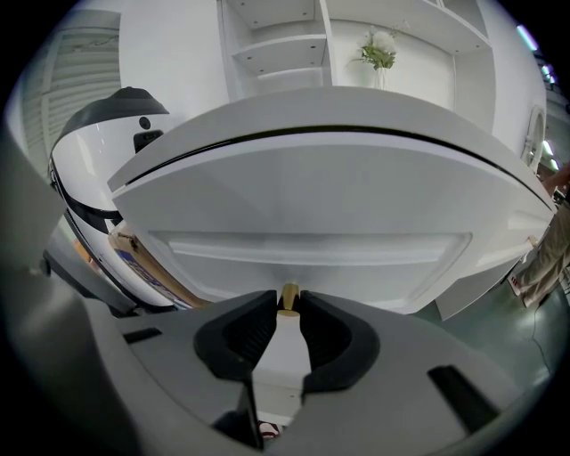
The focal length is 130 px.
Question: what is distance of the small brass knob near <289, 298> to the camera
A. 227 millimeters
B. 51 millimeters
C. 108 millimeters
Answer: C

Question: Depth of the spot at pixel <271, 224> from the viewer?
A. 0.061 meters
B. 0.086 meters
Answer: B

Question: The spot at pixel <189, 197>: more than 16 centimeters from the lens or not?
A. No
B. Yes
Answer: A

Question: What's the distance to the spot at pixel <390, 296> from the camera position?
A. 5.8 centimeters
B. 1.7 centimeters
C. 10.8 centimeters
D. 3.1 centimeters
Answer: C

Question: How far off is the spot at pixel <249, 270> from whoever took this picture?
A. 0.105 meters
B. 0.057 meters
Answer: A

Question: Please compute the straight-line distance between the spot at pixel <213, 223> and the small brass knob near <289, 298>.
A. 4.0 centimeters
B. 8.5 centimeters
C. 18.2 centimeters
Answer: B

